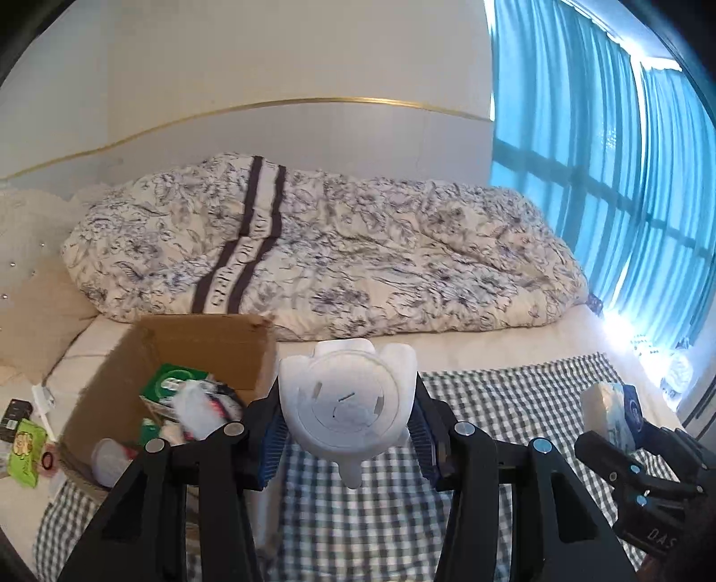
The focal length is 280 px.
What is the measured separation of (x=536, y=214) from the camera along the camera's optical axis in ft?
2.497

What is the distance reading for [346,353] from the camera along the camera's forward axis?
94 mm

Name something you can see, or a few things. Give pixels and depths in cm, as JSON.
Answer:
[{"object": "cardboard box", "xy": [210, 345], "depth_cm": 36.2}]

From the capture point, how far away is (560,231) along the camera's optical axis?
4.255ft

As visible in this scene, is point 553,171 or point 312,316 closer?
point 312,316

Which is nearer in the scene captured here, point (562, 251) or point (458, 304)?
point (458, 304)

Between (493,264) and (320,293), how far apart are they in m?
0.443

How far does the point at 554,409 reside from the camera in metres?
0.357

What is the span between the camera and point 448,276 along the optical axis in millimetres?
600

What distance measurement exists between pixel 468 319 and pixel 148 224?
876 mm

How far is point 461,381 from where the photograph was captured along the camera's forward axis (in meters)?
0.433

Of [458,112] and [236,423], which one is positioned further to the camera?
[458,112]

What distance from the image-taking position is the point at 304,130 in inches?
39.89

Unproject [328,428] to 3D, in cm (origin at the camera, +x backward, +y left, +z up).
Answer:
(-8.3, 0.6, -3.9)

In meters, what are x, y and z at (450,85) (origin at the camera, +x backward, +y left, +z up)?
(-0.892, -0.475, 1.013)

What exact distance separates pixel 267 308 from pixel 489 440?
0.504 m

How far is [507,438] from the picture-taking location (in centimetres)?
32.8

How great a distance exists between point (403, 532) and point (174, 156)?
1562 mm
